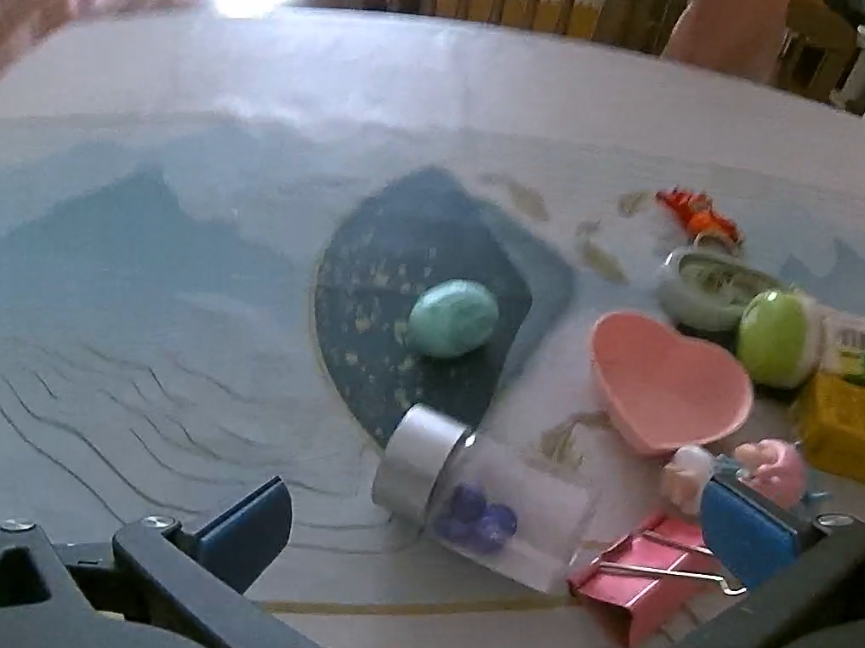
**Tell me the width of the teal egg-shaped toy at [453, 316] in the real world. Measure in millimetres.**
Around 36 mm, I'd say.

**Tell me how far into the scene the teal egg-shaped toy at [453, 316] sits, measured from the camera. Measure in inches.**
10.0 in.

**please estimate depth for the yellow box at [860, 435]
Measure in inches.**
It's roughly 9.6 in from the lens.

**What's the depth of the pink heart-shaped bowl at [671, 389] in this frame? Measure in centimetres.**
25.6 cm from the camera.

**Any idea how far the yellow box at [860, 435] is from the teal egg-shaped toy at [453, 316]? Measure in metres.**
It's about 0.182 m.

